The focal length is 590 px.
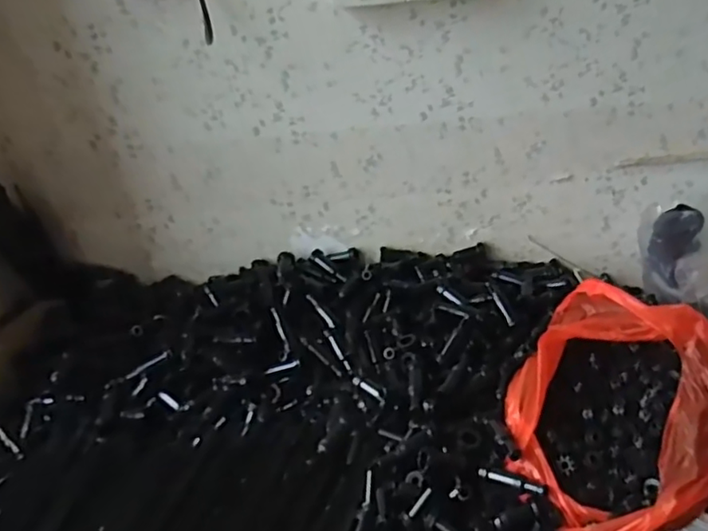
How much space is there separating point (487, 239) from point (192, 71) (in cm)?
44.9

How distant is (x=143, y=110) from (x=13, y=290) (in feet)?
1.028

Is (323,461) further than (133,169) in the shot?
No

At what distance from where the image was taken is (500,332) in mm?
700

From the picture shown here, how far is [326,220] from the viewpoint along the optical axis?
2.846ft

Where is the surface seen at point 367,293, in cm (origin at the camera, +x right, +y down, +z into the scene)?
(2.1, 3.7, 80.4)

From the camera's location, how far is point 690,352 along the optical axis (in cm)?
54.3

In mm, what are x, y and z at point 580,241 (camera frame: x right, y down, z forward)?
(326, -34, 812)

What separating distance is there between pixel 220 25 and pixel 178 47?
6.2cm

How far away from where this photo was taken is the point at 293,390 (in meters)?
0.727

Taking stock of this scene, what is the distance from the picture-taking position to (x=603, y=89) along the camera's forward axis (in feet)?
2.379

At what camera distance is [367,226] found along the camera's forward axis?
856 mm

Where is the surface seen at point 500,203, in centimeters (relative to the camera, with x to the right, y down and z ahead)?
(20.8, -8.8, 81.7)

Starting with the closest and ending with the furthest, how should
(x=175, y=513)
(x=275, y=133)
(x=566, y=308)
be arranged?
(x=175, y=513) → (x=566, y=308) → (x=275, y=133)

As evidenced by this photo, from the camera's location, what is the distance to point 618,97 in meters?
0.727

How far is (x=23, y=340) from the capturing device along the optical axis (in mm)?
823

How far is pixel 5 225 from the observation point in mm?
878

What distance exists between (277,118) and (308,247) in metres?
0.187

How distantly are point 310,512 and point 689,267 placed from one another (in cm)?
51.5

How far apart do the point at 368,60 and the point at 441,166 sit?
0.166 m

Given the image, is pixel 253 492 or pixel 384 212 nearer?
pixel 253 492

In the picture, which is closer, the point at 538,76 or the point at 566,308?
the point at 566,308

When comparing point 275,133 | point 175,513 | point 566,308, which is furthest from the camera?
point 275,133
